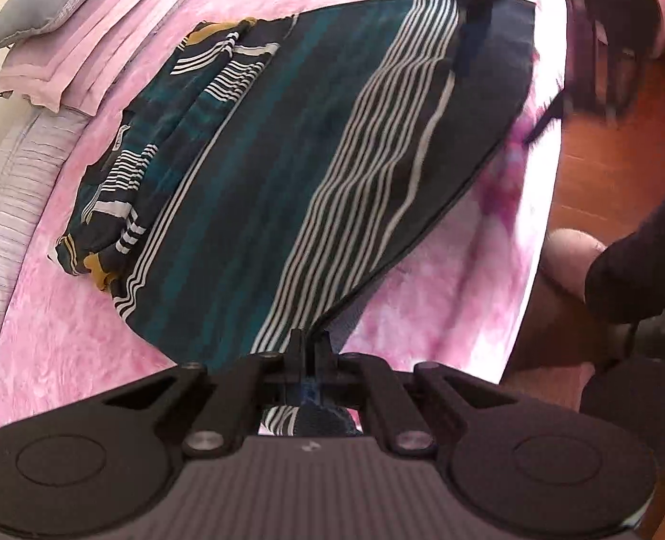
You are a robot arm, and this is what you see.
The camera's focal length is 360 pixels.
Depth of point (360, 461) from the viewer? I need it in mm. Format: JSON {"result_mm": 58}
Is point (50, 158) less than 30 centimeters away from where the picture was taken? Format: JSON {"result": false}
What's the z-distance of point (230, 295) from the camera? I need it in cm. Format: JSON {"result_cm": 28.9}
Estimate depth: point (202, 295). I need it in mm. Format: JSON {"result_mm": 302}
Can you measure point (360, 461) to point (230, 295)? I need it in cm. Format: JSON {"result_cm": 24.8}
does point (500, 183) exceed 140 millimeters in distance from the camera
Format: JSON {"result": true}
